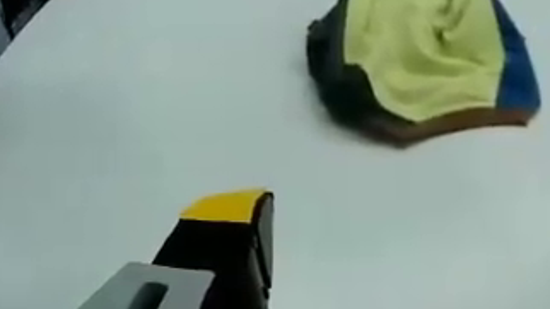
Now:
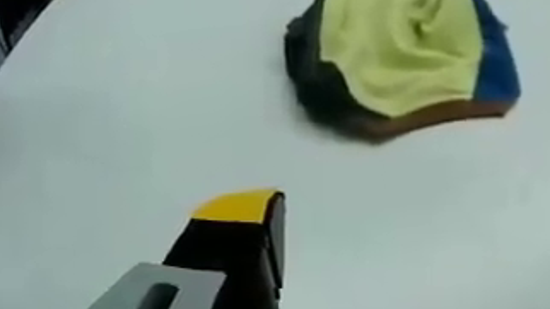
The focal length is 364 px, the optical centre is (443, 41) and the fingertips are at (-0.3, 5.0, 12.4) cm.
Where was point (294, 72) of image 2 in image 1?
[317, 73]
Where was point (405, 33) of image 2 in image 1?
[429, 40]
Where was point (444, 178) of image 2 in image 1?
[468, 183]
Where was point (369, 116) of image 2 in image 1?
[391, 120]
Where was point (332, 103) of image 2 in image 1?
[355, 105]
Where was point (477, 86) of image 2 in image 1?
[499, 94]
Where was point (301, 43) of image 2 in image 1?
[323, 45]
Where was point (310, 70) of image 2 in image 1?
[334, 72]
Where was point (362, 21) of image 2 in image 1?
[386, 25]
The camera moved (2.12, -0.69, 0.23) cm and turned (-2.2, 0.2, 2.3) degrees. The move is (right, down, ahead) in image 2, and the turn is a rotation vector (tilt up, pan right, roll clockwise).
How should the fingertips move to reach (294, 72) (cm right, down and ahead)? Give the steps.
Same point in image 1: (317, 73)
Lens distortion: too large to triangulate
Estimated depth ≈ 31.1 cm
Right of the camera ≈ -13.6 cm
Down from the camera ≈ 2.8 cm
From the fingertips = (right, down, depth) - fingertips = (-13.6, 2.8, 31.1) - (-0.3, 5.0, 12.4) = (-13.3, -2.2, 18.7) cm
Would closing now pinch that exact spot? no
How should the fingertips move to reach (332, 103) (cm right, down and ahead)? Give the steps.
Same point in image 1: (355, 105)
Lens distortion: too large to triangulate
Estimated depth ≈ 29.3 cm
Right of the camera ≈ -9.4 cm
Down from the camera ≈ 5.2 cm
From the fingertips = (right, down, depth) - fingertips = (-9.4, 5.2, 29.3) - (-0.3, 5.0, 12.4) = (-9.1, 0.2, 16.9) cm
Would closing now pinch that exact spot? no
